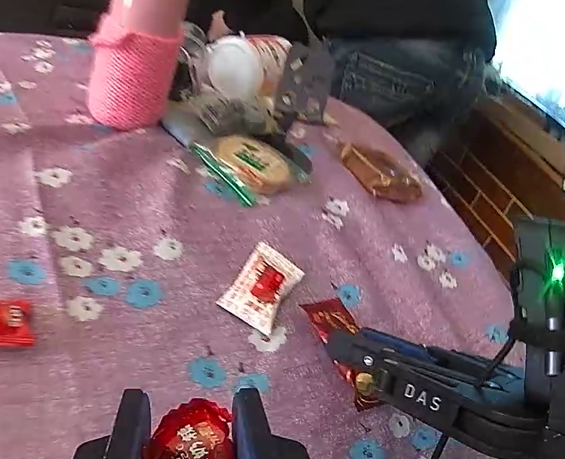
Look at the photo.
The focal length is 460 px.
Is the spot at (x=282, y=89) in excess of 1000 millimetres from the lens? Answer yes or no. no
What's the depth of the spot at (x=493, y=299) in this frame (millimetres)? approx. 440 millimetres
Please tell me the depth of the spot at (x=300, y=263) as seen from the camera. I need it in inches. approx. 14.4 inches
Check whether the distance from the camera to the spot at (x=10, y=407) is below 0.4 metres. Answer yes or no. yes
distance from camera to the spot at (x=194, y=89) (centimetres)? approx. 53.3 centimetres
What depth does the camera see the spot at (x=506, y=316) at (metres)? approx. 0.425 metres
